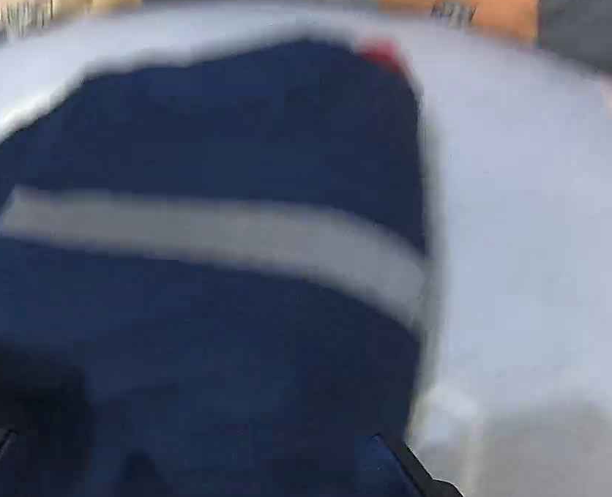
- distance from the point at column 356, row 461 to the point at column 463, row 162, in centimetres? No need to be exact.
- 22 centimetres.
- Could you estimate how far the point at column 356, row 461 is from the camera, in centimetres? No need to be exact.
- 13 centimetres.
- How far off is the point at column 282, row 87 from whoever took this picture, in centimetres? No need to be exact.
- 22 centimetres.
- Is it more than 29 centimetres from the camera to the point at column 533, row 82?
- Yep.
